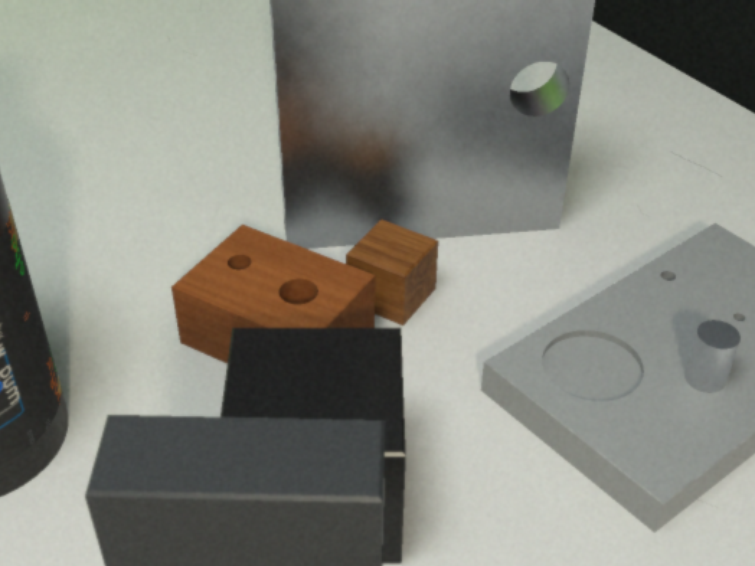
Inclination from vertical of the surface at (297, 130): 0°
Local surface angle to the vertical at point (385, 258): 89°
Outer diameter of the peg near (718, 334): 1.6 cm
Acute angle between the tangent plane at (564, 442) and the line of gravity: 0°
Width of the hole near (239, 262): 1.0 cm
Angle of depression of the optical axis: 40°
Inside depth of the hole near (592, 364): 0.3 cm
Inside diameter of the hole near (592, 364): 3.9 cm
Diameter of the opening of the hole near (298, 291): 1.5 cm
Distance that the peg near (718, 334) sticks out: 2.3 cm
